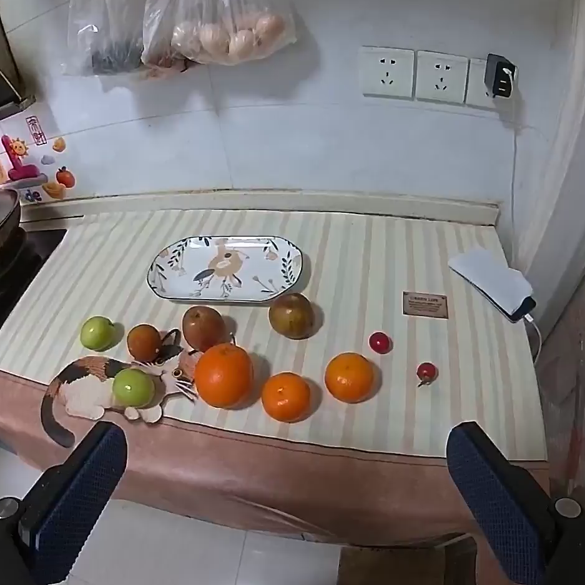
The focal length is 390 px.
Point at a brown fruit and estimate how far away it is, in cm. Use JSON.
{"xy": [290, 316], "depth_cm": 53.8}
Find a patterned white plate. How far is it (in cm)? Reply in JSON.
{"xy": [196, 269], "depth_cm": 67.9}
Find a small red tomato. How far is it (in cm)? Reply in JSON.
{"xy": [381, 342], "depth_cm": 53.0}
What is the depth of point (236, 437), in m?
0.474
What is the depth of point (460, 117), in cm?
55.4
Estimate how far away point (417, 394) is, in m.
0.490
